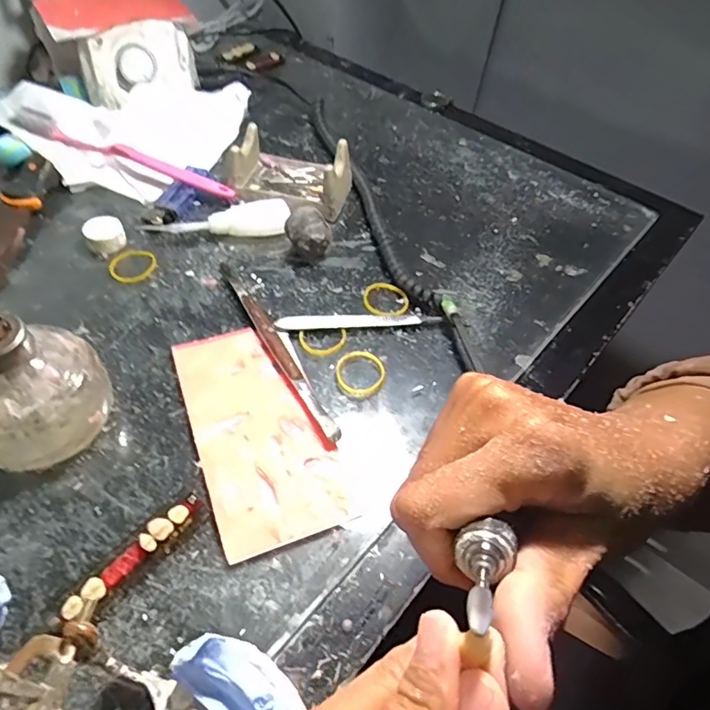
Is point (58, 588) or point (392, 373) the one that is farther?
point (392, 373)

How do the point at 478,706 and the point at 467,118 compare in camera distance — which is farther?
the point at 467,118

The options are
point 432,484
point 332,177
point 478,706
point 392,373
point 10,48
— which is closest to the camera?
point 478,706

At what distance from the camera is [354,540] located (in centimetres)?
26.4

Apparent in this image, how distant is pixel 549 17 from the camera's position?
0.76 m

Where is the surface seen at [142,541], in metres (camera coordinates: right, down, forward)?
(-0.104, 0.091, 0.244)

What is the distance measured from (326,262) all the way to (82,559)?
0.26 meters

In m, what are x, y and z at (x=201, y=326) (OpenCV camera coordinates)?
(-0.107, -0.020, 0.346)

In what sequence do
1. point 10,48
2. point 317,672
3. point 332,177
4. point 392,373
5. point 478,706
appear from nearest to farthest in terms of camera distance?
1. point 478,706
2. point 317,672
3. point 392,373
4. point 332,177
5. point 10,48

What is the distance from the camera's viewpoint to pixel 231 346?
0.33 m

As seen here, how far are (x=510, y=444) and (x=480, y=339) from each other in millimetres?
222

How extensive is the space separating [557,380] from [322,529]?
189mm

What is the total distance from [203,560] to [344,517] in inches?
2.96

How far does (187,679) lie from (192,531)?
0.08m

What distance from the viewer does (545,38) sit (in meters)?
0.80

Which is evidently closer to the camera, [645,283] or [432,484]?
[432,484]

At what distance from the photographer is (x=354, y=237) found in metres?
0.42

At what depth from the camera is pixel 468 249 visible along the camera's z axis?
425mm

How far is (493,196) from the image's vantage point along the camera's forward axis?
47.6 centimetres

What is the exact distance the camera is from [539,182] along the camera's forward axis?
0.49 meters

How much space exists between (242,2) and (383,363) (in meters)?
0.60

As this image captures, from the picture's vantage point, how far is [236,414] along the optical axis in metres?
0.30

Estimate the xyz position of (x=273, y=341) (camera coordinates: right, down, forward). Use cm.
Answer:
(-5.4, -0.9, 33.2)
